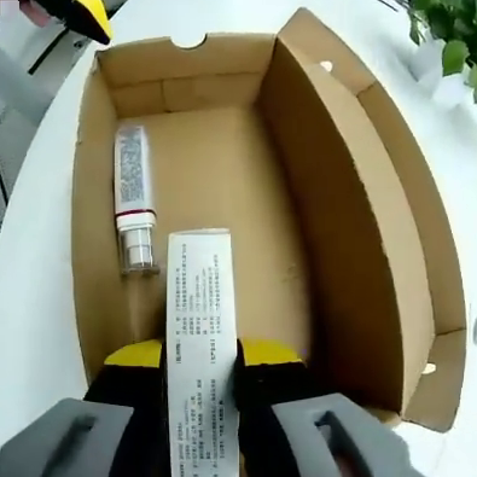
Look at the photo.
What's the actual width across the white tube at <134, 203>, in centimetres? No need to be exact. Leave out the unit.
3
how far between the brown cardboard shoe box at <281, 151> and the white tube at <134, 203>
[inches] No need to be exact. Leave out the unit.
5
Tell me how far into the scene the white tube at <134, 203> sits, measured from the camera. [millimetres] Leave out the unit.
173
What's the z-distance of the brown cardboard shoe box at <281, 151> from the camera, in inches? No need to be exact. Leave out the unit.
8
